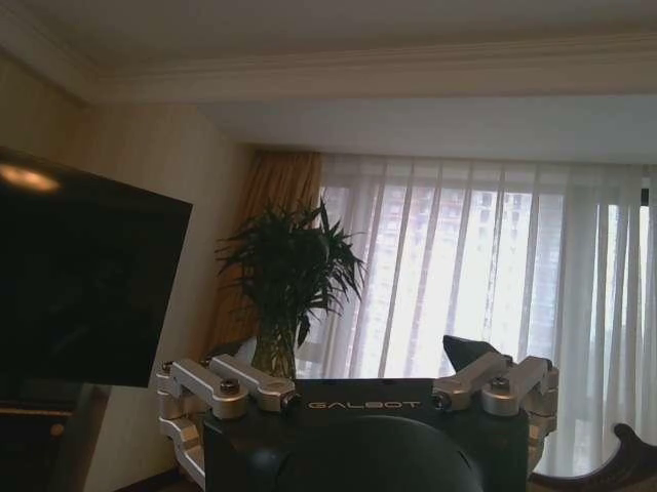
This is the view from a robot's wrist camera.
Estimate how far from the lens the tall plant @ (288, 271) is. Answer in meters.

1.875 m.

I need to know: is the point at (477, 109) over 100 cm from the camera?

yes

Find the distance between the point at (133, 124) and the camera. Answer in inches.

Around 92.1 in.

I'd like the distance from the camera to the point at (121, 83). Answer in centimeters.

239.9 cm from the camera.

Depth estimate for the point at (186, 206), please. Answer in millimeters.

Estimated at 2035 mm.

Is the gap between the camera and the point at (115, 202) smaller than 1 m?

no

